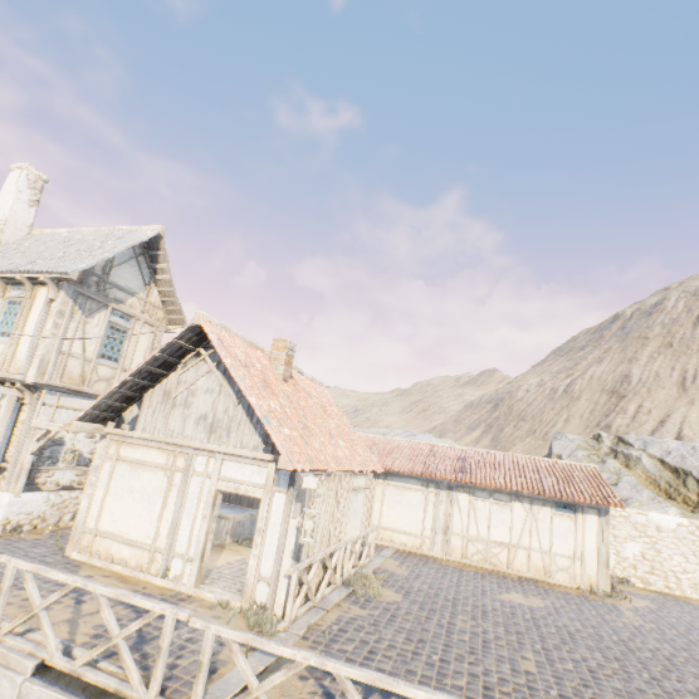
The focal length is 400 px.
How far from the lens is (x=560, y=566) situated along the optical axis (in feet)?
46.5

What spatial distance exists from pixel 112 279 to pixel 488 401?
75206 mm

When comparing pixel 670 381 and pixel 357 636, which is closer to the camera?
pixel 357 636

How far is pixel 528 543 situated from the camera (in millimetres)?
14664

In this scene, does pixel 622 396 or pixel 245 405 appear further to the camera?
pixel 622 396

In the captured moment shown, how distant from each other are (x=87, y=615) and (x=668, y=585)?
65.1ft

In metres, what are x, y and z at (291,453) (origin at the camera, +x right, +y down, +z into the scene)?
(-1.17, 2.12, 8.07)

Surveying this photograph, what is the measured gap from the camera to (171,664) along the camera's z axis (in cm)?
588

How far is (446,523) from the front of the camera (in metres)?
15.7

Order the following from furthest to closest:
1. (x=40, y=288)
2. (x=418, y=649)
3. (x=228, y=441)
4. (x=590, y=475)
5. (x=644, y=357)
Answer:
(x=644, y=357), (x=590, y=475), (x=40, y=288), (x=228, y=441), (x=418, y=649)

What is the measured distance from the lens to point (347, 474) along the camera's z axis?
11.2 meters

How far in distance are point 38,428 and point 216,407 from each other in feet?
19.5

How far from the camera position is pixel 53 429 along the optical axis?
1116cm

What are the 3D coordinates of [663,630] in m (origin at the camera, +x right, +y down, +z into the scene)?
(8.71, 7.82, 10.71)

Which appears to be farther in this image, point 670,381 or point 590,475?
point 670,381

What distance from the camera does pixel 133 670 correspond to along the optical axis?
4946 mm

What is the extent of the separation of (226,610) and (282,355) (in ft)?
20.7

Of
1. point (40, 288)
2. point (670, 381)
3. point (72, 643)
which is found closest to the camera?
point (72, 643)

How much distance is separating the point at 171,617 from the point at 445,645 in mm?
5661

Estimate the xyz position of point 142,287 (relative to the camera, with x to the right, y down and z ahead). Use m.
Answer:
(-7.44, -2.19, 14.75)

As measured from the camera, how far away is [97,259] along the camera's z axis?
12.1 m

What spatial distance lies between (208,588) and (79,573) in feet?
9.35

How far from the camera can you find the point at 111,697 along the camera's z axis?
16.4 ft
